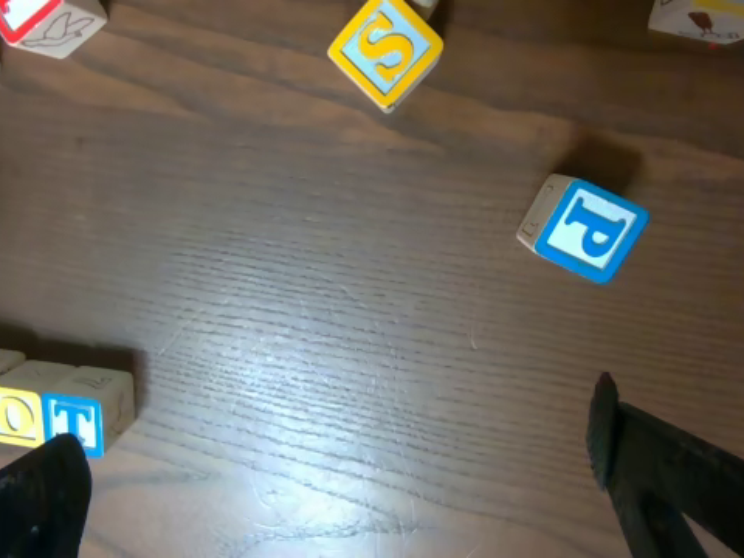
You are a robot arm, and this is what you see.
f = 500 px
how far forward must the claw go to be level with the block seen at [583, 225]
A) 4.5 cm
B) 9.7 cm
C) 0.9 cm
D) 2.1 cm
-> B
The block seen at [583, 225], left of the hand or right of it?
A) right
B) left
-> A
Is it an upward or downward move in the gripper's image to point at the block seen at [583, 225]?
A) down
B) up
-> B
